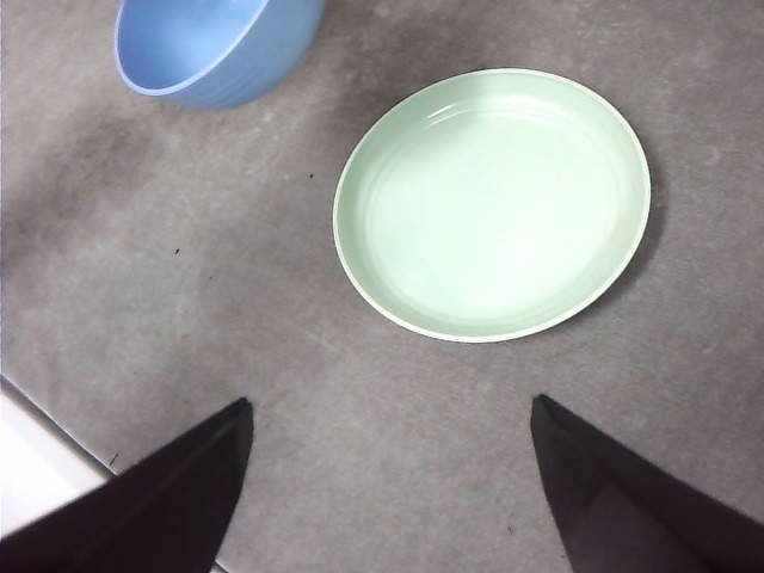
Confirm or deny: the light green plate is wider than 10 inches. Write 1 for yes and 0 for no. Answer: 0
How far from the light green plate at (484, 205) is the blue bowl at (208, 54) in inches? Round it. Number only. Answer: 8
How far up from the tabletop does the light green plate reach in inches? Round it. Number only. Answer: 1
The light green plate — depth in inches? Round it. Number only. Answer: 14
